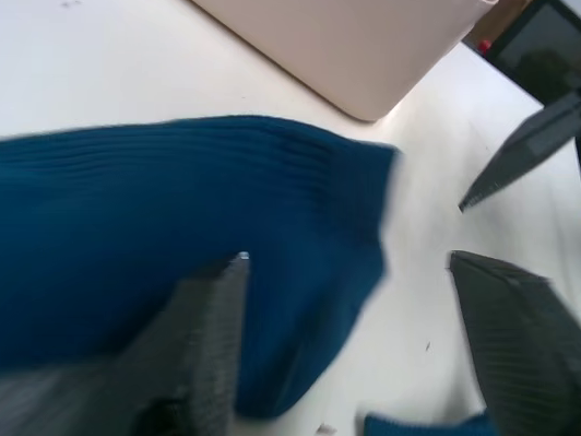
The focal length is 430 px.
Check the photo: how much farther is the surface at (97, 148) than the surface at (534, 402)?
That's about 5.9 cm.
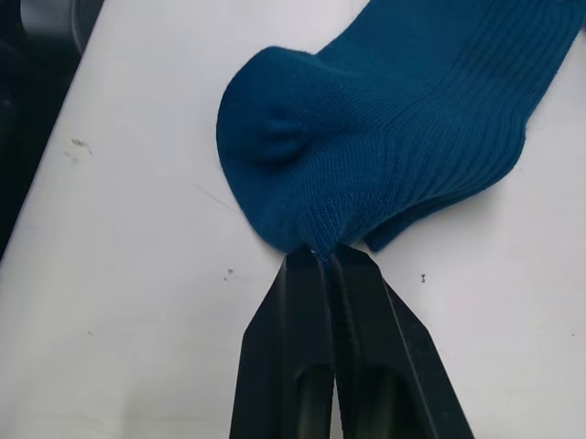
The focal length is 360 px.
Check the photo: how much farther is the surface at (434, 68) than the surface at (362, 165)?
That's about 2.8 cm.
